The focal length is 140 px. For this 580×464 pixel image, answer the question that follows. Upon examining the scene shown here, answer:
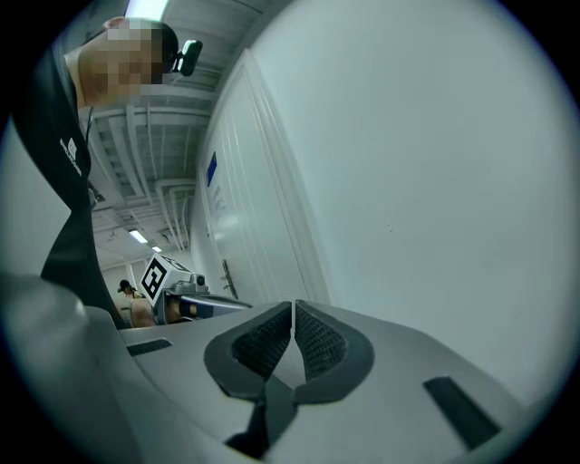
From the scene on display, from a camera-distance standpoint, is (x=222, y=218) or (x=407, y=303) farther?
(x=222, y=218)

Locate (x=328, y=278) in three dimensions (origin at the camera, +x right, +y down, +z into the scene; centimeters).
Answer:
(9.3, 11.3, 32.0)

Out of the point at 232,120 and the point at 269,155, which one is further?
the point at 232,120

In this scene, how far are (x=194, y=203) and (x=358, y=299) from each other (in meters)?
2.382

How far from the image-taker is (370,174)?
8.38 inches

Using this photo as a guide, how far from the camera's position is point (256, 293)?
0.687 meters

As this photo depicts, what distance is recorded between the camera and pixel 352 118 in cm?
20.6

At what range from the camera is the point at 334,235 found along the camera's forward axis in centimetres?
29.1

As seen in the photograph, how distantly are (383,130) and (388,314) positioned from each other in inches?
13.72

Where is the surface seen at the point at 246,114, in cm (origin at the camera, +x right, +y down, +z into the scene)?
(-19.4, -51.4, 47.2)

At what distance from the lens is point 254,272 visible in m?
0.650

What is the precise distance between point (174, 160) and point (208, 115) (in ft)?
2.633

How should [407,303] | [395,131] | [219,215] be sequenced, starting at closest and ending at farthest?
[395,131] → [407,303] → [219,215]

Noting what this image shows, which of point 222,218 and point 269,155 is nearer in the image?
point 269,155

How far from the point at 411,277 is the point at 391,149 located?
0.721 ft

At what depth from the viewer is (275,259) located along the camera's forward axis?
19.08 inches

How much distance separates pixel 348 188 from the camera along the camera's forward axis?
24.8 centimetres

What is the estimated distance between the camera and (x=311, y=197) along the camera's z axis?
316 millimetres

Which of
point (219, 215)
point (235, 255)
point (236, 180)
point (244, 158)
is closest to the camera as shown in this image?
point (244, 158)

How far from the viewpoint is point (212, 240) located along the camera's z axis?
1214mm

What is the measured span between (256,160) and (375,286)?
53.0 centimetres

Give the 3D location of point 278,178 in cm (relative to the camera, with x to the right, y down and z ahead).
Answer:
(-3.6, -16.3, 39.2)

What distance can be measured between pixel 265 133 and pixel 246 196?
0.263 metres
